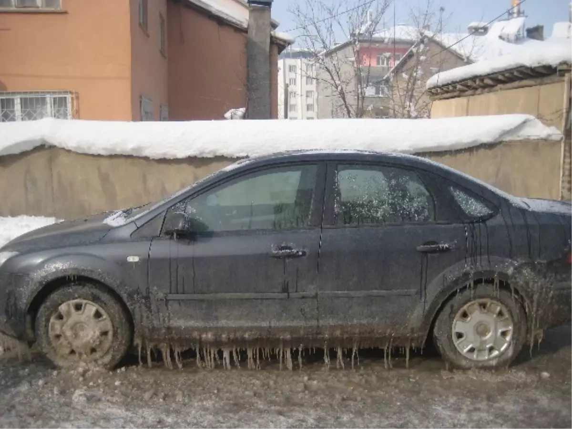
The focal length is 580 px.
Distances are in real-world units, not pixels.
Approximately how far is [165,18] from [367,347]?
51.2 ft

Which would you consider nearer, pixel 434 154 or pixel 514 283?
pixel 514 283

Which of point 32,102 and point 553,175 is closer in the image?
point 553,175

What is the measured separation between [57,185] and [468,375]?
21.6 ft

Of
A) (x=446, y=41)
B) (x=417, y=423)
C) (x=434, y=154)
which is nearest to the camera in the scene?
(x=417, y=423)

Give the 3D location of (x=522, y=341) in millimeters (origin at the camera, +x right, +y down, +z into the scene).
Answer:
(1674, 899, 4121)

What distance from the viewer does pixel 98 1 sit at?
11.9 metres

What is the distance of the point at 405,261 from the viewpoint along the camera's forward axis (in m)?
4.02

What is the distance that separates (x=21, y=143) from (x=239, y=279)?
18.6 feet

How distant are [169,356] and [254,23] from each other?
16404 mm

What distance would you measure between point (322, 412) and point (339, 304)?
29.7 inches

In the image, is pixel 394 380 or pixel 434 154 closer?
pixel 394 380

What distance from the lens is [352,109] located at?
22.6 m

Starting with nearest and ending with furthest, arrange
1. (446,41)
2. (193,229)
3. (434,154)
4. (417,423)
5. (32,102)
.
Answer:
(417,423) → (193,229) → (434,154) → (32,102) → (446,41)

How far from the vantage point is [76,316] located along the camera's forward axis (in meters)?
4.06

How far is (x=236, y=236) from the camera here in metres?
4.04

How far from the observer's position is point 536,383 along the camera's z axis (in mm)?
3986

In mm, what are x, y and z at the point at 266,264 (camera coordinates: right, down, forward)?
(-132, 343, 3982)

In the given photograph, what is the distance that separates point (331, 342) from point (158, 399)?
48.3 inches

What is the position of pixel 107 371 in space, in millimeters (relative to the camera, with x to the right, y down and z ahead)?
(-1257, 1107, 4105)

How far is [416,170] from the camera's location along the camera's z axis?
423cm

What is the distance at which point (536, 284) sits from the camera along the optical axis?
4062mm

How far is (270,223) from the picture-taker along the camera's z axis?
410cm
